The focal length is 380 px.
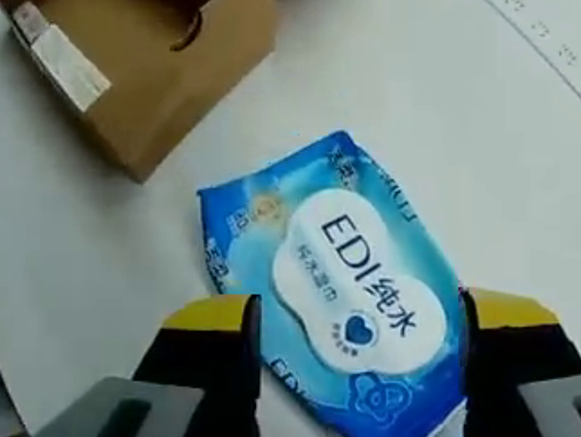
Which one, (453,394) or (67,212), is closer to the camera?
(453,394)

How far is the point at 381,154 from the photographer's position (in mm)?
262

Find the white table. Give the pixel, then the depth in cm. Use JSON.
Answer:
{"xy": [538, 172], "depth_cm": 25.4}

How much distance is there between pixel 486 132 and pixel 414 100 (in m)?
0.064

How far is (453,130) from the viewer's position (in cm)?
26.6

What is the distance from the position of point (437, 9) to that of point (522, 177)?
182 millimetres

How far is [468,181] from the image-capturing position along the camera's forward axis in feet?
0.833

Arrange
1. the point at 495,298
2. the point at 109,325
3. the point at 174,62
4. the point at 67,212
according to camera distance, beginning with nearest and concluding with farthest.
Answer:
the point at 495,298
the point at 174,62
the point at 109,325
the point at 67,212

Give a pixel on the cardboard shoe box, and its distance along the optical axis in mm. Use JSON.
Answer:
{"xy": [132, 0], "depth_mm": 306}

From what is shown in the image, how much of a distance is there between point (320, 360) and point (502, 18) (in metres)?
0.351

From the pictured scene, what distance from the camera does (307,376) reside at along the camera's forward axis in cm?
18.4

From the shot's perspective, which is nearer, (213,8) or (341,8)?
(213,8)

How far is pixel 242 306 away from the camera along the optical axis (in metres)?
0.106

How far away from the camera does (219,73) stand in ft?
0.814

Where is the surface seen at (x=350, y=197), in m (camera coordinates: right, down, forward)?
(0.034, -0.012, 0.214)

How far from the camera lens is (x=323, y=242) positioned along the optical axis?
0.670 ft

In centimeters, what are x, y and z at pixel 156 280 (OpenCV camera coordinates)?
(-8.9, 4.4, 24.1)

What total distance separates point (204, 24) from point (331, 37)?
0.437 feet

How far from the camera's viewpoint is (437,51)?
0.940ft
